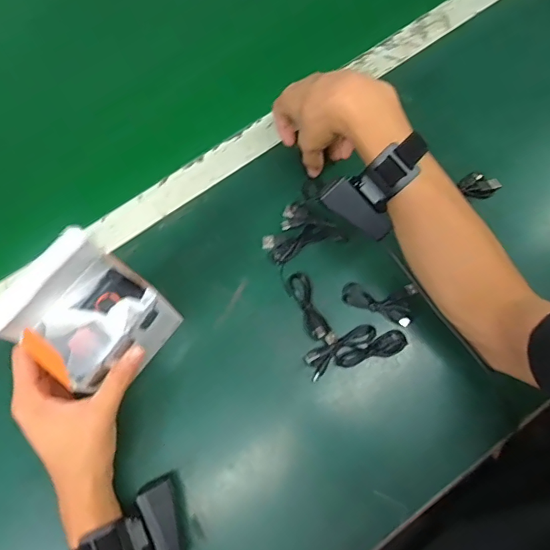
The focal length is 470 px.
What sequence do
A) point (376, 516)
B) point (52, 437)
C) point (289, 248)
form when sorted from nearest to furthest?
point (52, 437)
point (376, 516)
point (289, 248)

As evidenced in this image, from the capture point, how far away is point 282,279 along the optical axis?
1.637ft

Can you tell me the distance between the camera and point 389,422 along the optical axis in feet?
1.51

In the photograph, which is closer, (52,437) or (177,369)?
(52,437)

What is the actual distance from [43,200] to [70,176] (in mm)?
57

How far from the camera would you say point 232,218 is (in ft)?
1.70

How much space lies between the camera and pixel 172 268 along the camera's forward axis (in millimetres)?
501

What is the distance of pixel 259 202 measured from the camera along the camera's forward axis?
0.53m

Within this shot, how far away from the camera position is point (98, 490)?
38.4 centimetres

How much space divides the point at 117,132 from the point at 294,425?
0.55 m

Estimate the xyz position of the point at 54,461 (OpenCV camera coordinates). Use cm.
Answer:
(-17.9, 15.1, 38.2)

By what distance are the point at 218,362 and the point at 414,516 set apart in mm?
232

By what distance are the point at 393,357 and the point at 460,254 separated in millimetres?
127

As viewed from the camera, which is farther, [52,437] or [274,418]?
[274,418]

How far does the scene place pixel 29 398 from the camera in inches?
15.06

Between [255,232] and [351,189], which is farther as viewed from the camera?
[255,232]

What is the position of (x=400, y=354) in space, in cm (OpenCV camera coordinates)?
(12.6, 8.0, 47.2)

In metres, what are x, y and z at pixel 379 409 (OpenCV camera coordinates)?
(0.103, 0.133, 0.464)

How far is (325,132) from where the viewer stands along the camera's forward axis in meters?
0.43

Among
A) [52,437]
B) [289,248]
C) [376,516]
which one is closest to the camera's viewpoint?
[52,437]

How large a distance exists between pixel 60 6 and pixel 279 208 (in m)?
0.46

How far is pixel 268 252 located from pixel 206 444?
0.669ft

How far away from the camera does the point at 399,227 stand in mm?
437
